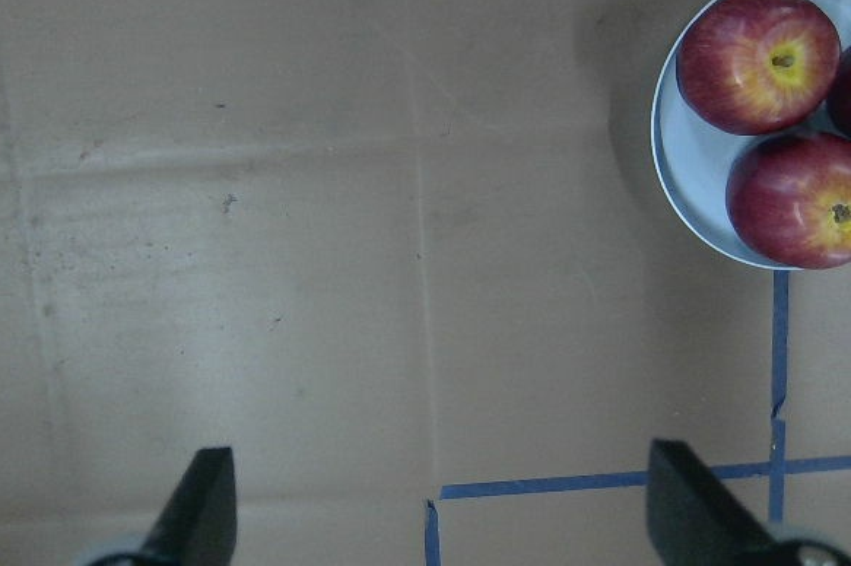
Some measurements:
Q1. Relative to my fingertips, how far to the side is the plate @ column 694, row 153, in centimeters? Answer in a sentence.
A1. The lateral move that lines the hand up with the plate @ column 694, row 153 is 17.7 cm right.

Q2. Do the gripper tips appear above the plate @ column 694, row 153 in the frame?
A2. No.

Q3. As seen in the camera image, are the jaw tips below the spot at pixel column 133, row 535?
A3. No.

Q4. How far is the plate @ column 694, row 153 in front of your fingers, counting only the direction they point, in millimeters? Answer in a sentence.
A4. For the fingertips to be even with the plate @ column 694, row 153, the arm must advance 269 mm.

